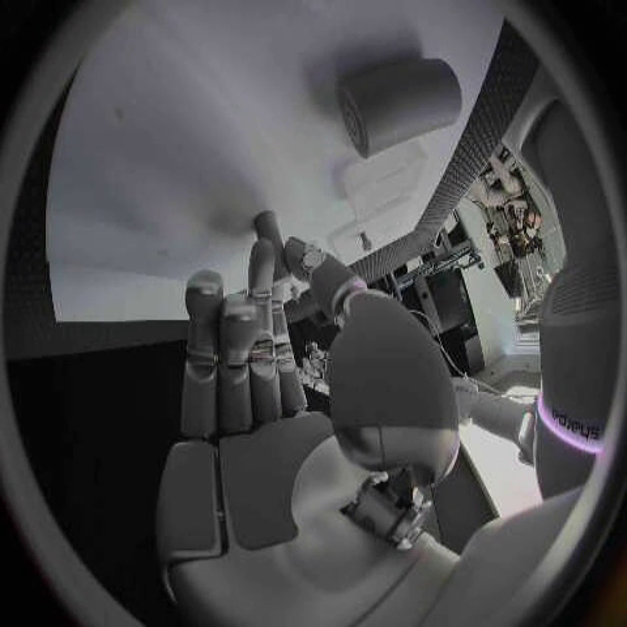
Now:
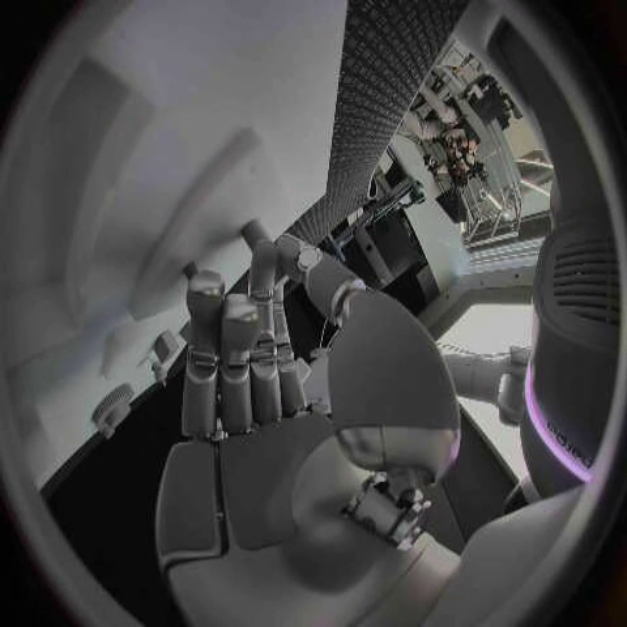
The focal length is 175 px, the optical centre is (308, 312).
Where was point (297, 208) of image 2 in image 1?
[397, 233]
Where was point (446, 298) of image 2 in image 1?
[490, 374]
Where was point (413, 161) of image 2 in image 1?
[476, 226]
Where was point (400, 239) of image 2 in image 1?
[454, 296]
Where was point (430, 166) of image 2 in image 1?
[492, 234]
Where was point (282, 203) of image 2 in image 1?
[396, 227]
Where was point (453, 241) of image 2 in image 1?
[505, 315]
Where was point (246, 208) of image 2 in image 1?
[388, 221]
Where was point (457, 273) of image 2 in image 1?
[505, 351]
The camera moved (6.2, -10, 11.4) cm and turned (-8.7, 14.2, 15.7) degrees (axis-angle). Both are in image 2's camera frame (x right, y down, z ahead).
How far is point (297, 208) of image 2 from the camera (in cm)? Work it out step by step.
In image 1: (397, 233)
Lens distortion: too large to triangulate
Depth ≈ 17.7 cm
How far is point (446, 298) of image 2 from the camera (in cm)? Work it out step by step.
In image 1: (490, 374)
Lens distortion: too large to triangulate
Depth ≈ 262.7 cm
